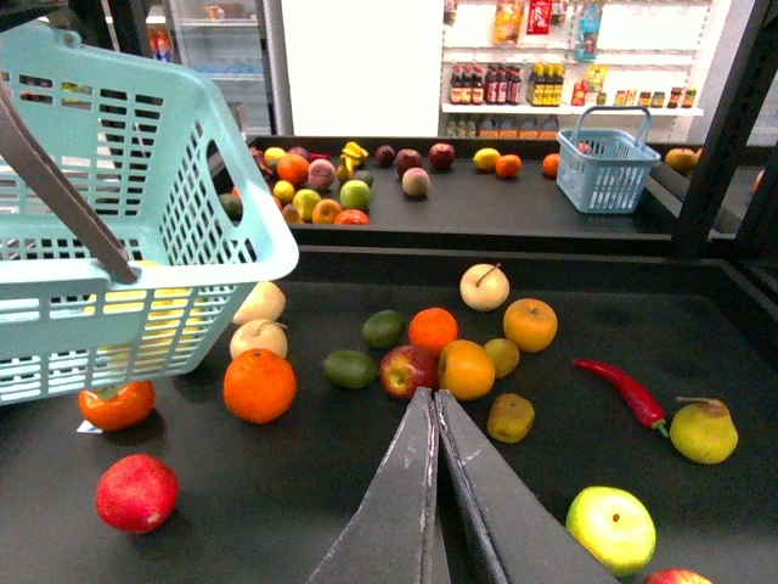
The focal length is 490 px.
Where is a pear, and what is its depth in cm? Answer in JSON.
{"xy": [704, 431], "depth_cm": 59.4}
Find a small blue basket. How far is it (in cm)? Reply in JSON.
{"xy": [604, 159], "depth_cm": 132.2}
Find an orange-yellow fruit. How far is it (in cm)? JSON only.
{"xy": [464, 369], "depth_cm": 68.0}
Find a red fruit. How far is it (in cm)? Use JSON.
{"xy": [137, 493], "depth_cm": 49.9}
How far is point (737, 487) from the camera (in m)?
0.585
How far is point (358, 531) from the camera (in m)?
0.062
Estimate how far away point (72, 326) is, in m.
0.340
